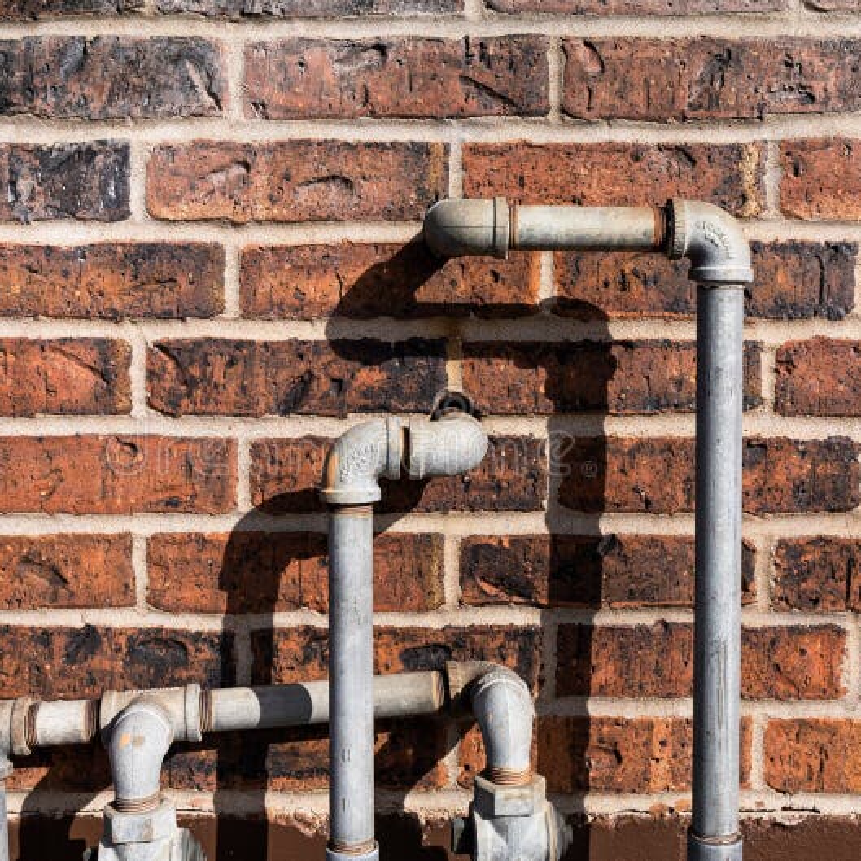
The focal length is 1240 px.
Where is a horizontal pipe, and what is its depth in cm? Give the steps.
Pixel: (316, 702)
Edges: (204, 712), (443, 690)
Span in pixels = sqrt((443 - 204)^2 + (712 - 690)^2) = 240 px
Actual span: about 15.7 cm
Distance = focal length * actual span / span in pixels = 1240 * 15.7 / 240 = 81.1 cm
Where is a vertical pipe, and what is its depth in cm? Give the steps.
Pixel: (720, 576)
Edges: (715, 855), (720, 288)
Span in pixels = sqrt((720 - 715)^2 + (855 - 288)^2) = 567 px
Actual span: about 35.2 cm
Distance = focal length * actual span / span in pixels = 1240 * 35.2 / 567 = 77.0 cm
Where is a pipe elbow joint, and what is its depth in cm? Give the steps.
Pixel: (503, 725)
Edges: (493, 668), (515, 783)
Span in pixels = sqrt((515 - 493)^2 + (783 - 668)^2) = 117 px
Actual span: about 7.3 cm
Distance = focal length * actual span / span in pixels = 1240 * 7.3 / 117 = 77.4 cm
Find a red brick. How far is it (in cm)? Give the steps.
Pixel: (676, 489)
Edges: (555, 469), (858, 476)
Span in pixels = sqrt((858 - 555)^2 + (476 - 469)^2) = 303 px
Actual span: about 20.2 cm
Distance = focal length * actual span / span in pixels = 1240 * 20.2 / 303 = 82.7 cm
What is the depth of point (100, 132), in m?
0.820
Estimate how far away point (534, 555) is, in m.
0.834
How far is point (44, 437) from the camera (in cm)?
82.6
